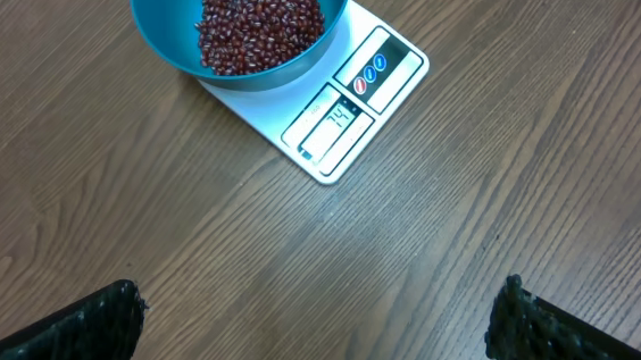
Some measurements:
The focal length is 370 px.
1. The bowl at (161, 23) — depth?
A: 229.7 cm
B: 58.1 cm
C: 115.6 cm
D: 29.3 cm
D
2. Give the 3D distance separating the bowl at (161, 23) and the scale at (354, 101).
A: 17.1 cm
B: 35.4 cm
A
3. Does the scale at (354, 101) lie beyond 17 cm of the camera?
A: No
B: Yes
B
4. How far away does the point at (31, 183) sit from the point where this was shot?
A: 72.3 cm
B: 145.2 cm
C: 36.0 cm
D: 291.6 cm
C
